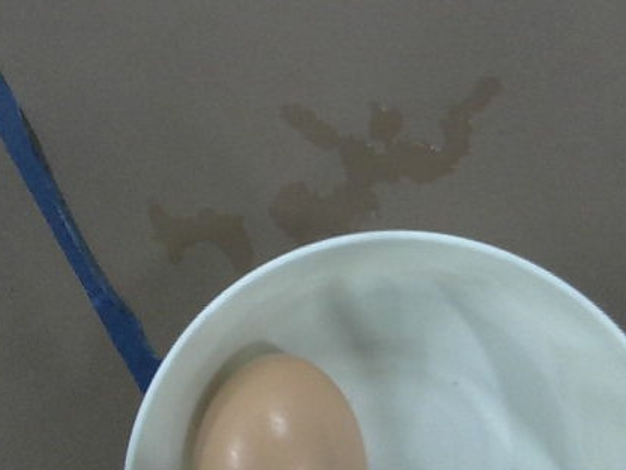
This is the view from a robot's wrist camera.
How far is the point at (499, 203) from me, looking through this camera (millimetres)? ~193 mm
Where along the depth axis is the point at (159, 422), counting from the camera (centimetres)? ~16.6 cm
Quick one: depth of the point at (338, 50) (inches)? ~7.8 in
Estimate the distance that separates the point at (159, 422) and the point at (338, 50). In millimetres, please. ~110 mm
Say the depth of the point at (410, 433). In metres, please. ~0.195 m
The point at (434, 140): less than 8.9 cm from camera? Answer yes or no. no
